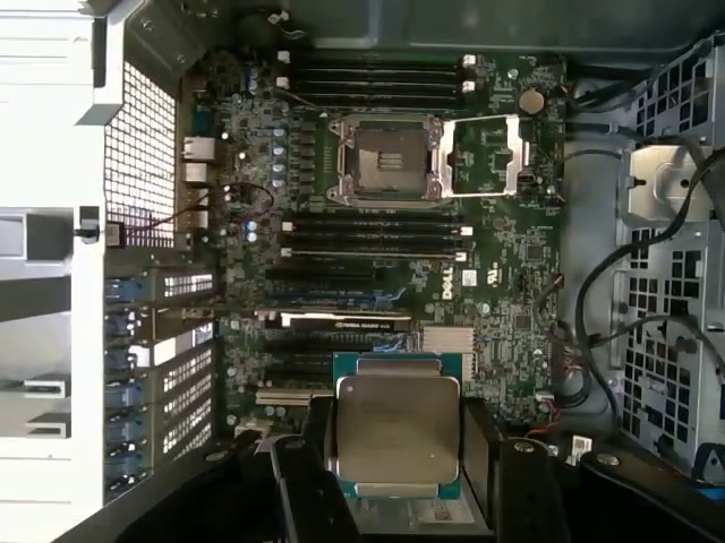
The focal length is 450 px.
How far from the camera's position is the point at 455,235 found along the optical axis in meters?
0.37

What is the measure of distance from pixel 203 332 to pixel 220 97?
19.2 centimetres

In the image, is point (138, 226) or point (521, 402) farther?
point (521, 402)

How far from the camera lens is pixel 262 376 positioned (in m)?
0.38

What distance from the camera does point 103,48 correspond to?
0.24 metres

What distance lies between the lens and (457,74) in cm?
36.0

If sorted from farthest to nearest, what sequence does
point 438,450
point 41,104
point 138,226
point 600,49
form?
point 41,104, point 600,49, point 138,226, point 438,450

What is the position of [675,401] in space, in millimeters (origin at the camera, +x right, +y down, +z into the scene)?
(222, 88, 315)

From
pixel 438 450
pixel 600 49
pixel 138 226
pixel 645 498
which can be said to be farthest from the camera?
pixel 600 49

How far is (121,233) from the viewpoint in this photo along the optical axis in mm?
248

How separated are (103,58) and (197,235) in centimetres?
14.9

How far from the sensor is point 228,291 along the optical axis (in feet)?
1.23

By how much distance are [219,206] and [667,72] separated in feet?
1.19

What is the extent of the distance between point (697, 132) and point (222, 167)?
0.35 m

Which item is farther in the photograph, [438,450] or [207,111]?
[207,111]

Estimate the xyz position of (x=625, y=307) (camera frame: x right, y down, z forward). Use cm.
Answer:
(22.5, 2.6, 38.2)

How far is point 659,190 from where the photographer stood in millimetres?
287

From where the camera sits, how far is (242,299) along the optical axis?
376 millimetres

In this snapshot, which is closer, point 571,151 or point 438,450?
point 438,450

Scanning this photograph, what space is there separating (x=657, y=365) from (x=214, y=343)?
351 millimetres

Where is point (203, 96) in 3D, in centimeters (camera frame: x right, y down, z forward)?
(-12.9, -14.6, 36.0)

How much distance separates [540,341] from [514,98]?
20.2cm

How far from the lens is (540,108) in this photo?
14.15 inches
